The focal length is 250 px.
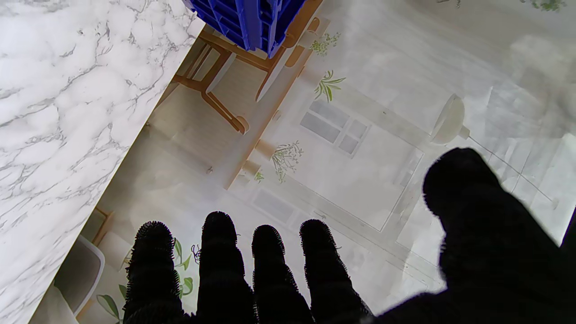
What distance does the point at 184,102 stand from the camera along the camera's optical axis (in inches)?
24.49

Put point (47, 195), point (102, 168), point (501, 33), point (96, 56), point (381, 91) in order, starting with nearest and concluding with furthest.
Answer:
point (96, 56)
point (47, 195)
point (102, 168)
point (381, 91)
point (501, 33)

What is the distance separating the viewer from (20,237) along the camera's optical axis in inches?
12.27

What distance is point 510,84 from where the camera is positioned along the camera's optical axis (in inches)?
25.06

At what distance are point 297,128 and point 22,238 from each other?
50.8cm

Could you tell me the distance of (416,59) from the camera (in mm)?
625

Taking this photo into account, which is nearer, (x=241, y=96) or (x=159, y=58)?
(x=159, y=58)

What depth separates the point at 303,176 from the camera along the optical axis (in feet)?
1.932

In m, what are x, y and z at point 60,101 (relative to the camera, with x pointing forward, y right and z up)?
(0.249, -0.227, 0.065)

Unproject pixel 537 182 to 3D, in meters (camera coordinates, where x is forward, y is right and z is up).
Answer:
(0.626, 0.664, -0.045)

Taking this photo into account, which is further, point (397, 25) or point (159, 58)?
point (397, 25)

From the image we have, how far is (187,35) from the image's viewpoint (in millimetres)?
398

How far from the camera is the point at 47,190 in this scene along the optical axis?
31.1 centimetres

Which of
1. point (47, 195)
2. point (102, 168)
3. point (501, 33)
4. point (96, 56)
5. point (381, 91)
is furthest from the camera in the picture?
point (501, 33)

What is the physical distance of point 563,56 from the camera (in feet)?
2.225

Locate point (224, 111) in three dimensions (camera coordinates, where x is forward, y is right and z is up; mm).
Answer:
(624, -147, 136)

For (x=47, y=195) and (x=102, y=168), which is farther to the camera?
(x=102, y=168)

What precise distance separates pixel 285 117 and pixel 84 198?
0.428m

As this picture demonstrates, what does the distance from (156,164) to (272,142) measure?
0.274 metres

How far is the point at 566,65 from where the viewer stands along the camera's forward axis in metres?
0.676

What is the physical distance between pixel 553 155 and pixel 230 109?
86.1 cm

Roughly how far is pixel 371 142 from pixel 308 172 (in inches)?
6.57

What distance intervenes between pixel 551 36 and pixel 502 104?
29.5 cm
